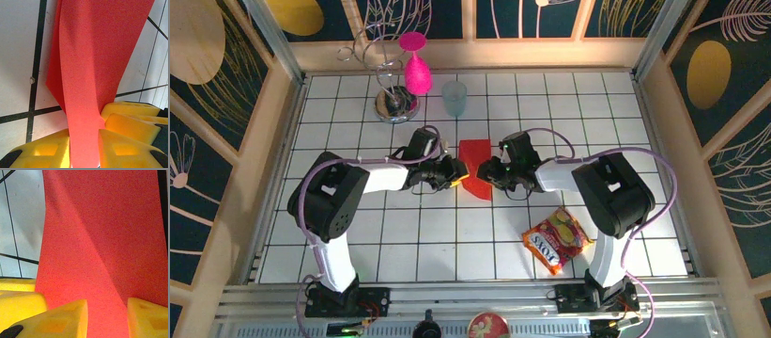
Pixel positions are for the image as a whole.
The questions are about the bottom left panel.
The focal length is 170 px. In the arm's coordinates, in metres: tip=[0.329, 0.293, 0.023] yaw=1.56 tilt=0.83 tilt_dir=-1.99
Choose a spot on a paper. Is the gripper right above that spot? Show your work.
Paper: at (103, 217)
Spot straight below the gripper: (117, 301)
Gap right in the image: about -0.008 m
Gap up in the image: about 0.049 m
Image right, in the arm's axes = (cos(yaw), sin(yaw)) = (cos(1.56), sin(1.56)) = (0.011, 1.000)
Image up, in the arm's axes = (-sin(yaw), cos(yaw)) = (-1.000, 0.011)
Move = gap right * image right + gap up * image up = -0.008 * (0.011, 1.000) + 0.049 * (-1.000, 0.011) = (-0.049, -0.007) m
New position = tip + move = (0.329, 0.293) + (-0.049, -0.007) = (0.280, 0.286) m
Distance to move = sqrt((-0.049)^2 + (-0.007)^2) = 0.049 m
Lined up (within 0.02 m)? 0.049 >= 0.02, so no
